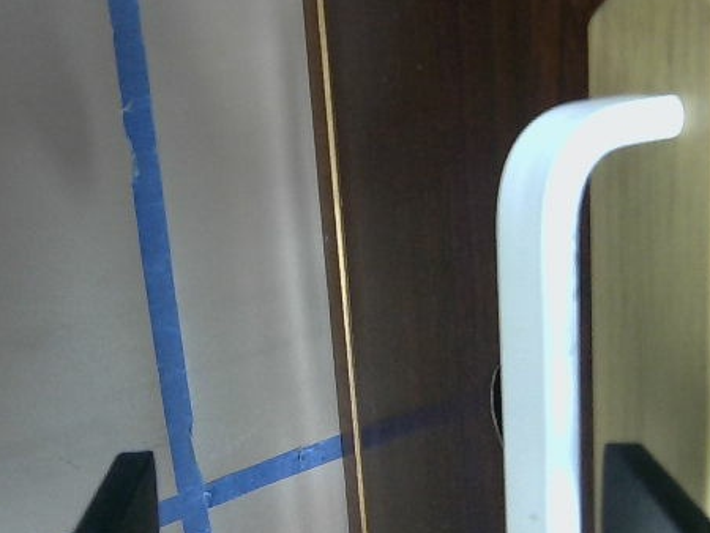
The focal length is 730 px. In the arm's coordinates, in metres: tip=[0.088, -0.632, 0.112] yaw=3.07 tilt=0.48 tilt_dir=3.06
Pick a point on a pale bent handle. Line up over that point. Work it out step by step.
Pale bent handle: pixel (543, 341)
Where the gripper would land: (203, 327)
Error right in the picture ~ 0.009 m
Error up in the picture ~ 0.038 m
Picture right, in the arm's axes = (cos(yaw), sin(yaw)) = (cos(3.07), sin(3.07)) = (-0.997, 0.072)
Picture up, in the arm's axes = (-sin(yaw), cos(yaw)) = (-0.072, -0.997)
Move = error right * picture right + error up * picture up = 0.009 * (-0.997, 0.072) + 0.038 * (-0.072, -0.997) = (-0.012, -0.037) m
New position = tip + move = (0.088, -0.632) + (-0.012, -0.037) = (0.076, -0.669) m
Length of the move = sqrt((-0.012)**2 + (-0.037)**2) = 0.039 m
Lined up before moving (within 0.02 m)? 0.039 >= 0.02, so no
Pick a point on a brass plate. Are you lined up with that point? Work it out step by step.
Brass plate: pixel (660, 231)
Where the gripper would land: (203, 327)
Error right in the picture ~ 0.037 m
Error up in the picture ~ 0.054 m
Picture right, in the arm's axes = (cos(yaw), sin(yaw)) = (cos(3.07), sin(3.07)) = (-0.997, 0.072)
Picture up, in the arm's axes = (-sin(yaw), cos(yaw)) = (-0.072, -0.997)
Move = error right * picture right + error up * picture up = 0.037 * (-0.997, 0.072) + 0.054 * (-0.072, -0.997) = (-0.041, -0.051) m
New position = tip + move = (0.088, -0.632) + (-0.041, -0.051) = (0.047, -0.683) m
Length of the move = sqrt((-0.041)**2 + (-0.051)**2) = 0.065 m
Lined up (within 0.02 m)? 0.065 >= 0.02, so no
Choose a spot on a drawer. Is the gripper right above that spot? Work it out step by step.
Drawer: pixel (442, 136)
Where the gripper would land: (203, 327)
Error right in the picture ~ 0.045 m
Error up in the picture ~ 0.070 m
Picture right, in the arm's axes = (cos(yaw), sin(yaw)) = (cos(3.07), sin(3.07)) = (-0.997, 0.072)
Picture up, in the arm's axes = (-sin(yaw), cos(yaw)) = (-0.072, -0.997)
Move = error right * picture right + error up * picture up = 0.045 * (-0.997, 0.072) + 0.070 * (-0.072, -0.997) = (-0.050, -0.067) m
New position = tip + move = (0.088, -0.632) + (-0.050, -0.067) = (0.038, -0.699) m
Length of the move = sqrt((-0.050)**2 + (-0.067)**2) = 0.084 m
Lined up (within 0.02 m)? 0.084 >= 0.02, so no
